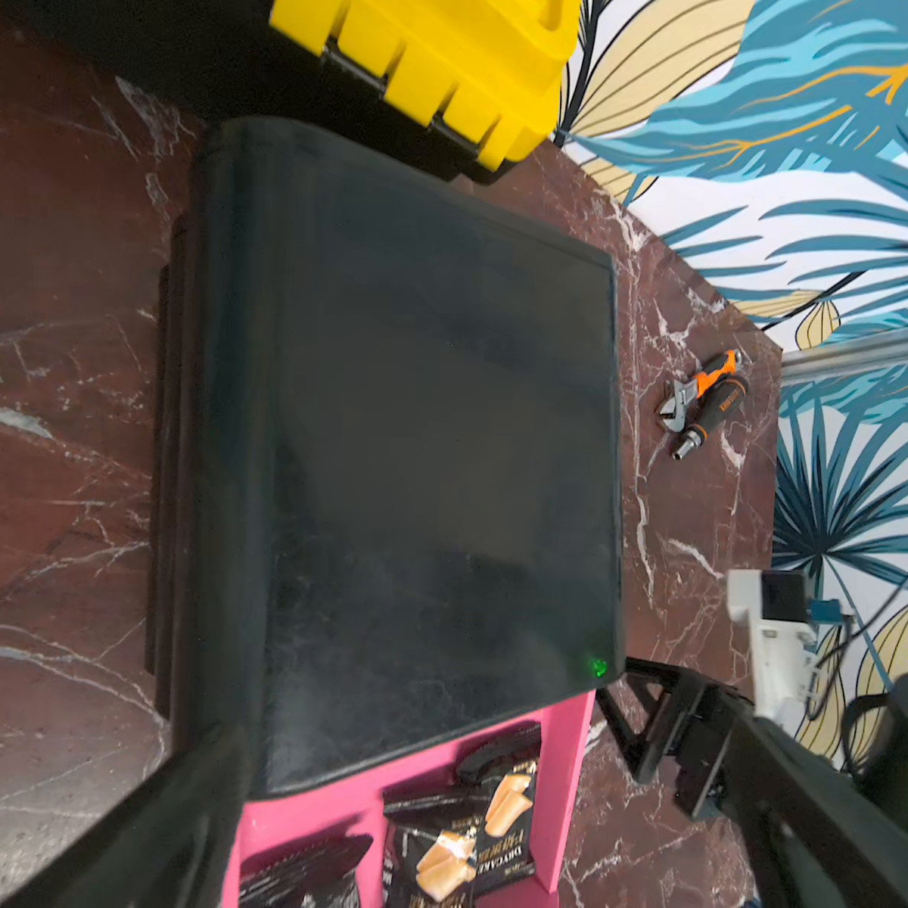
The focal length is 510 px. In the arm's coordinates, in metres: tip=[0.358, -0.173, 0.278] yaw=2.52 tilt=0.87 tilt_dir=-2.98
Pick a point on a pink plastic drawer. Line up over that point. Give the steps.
Pink plastic drawer: pixel (339, 808)
Where the gripper would land: (320, 650)
Error right in the picture ≈ 0.039 m
Error up in the picture ≈ -0.084 m
Picture right, in the arm's axes = (cos(yaw), sin(yaw)) = (cos(2.52), sin(2.52)) = (-0.813, 0.582)
Picture up, in the arm's axes = (-sin(yaw), cos(yaw)) = (-0.582, -0.813)
Move = error right × picture right + error up × picture up = 0.039 × (-0.813, 0.582) + (-0.084) × (-0.582, -0.813) = (0.017, 0.091) m
Goal = tip + move = (0.358, -0.173) + (0.017, 0.091) = (0.375, -0.082) m
Distance to move = √(0.017² + 0.091²) = 0.093 m
Already lined up (within 0.02 m)? 0.093 ≥ 0.02, so no
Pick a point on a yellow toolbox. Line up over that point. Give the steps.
Yellow toolbox: pixel (465, 61)
Where the gripper would land: (320, 650)
Error right in the picture ≈ 0.070 m
Error up in the picture ≈ 0.234 m
Picture right, in the arm's axes = (cos(yaw), sin(yaw)) = (cos(2.52), sin(2.52)) = (-0.813, 0.582)
Picture up, in the arm's axes = (-sin(yaw), cos(yaw)) = (-0.582, -0.813)
Move = error right × picture right + error up × picture up = 0.070 × (-0.813, 0.582) + 0.234 × (-0.582, -0.813) = (-0.193, -0.150) m
Goal = tip + move = (0.358, -0.173) + (-0.193, -0.150) = (0.165, -0.323) m
Distance to move = √((-0.193)² + (-0.150)²) = 0.244 m
Already lined up (within 0.02 m)? 0.244 ≥ 0.02, so no
